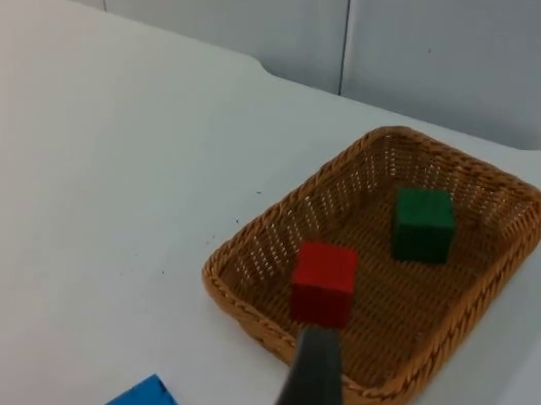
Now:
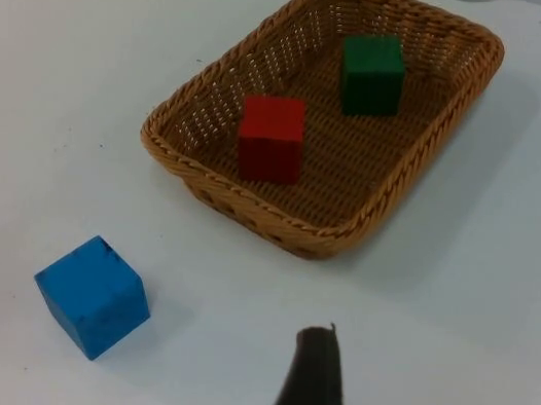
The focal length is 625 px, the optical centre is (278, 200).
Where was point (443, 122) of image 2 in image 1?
[491, 284]
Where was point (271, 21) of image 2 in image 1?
[329, 166]
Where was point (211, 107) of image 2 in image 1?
[268, 247]
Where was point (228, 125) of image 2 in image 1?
[283, 263]
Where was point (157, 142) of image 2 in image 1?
[217, 284]
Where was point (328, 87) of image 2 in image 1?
[380, 230]
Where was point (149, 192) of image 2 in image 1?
[204, 325]
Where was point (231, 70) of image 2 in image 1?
[290, 212]
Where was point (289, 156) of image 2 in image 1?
[339, 304]
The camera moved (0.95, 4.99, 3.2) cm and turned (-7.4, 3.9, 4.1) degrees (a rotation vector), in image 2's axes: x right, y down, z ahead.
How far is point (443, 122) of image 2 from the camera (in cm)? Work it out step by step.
Match in image 1: (491, 284)
Lens distortion: small
With the camera's turn undone = (491, 284) rotated by (7.4, -3.9, -4.1) degrees = (446, 188)
Parallax in y = 188 − 122 = 66 px
Pixels from centre = 188 − 200 = -12 px
Depth = (focal length × move down − pixels from centre × move ahead) / parallax = (625 × 4.99 − (-12) × 3.2) / 66 = (3118.75 − (-38.4)) / 66 = 3157.15 / 66 = 47.8 cm
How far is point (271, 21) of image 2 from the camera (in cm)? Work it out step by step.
Match in image 1: (329, 166)
Lens distortion: small
With the camera's turn undone = (329, 166) rotated by (7.4, -3.9, -4.1) degrees = (281, 82)
Parallax in y = 82 − 21 = 61 px
Pixels from centre = 82 − 200 = -118 px
Depth = (focal length × move down − pixels from centre × move ahead) / parallax = (625 × 4.99 − (-118) × 3.2) / 61 = (3118.75 − (-377.6)) / 61 = 3496.35 / 61 = 57.3 cm
